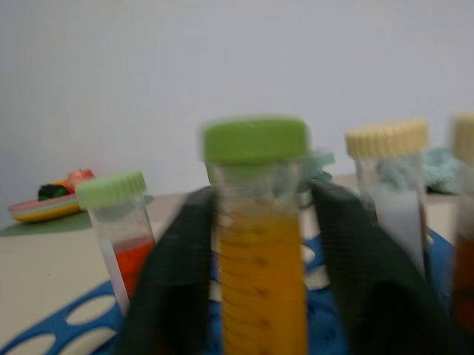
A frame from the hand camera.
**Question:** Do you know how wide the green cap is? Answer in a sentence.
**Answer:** The estimated width of the green cap is 0.5 in.

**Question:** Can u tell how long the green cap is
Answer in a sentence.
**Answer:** In real life, the green cap is about 1.3 in long.

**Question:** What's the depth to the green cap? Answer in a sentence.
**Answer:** The image puts the green cap at a depth of 3.3 in.

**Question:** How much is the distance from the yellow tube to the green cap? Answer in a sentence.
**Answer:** The actual distance between the yellow tube and the green cap is close to 1.7 in.

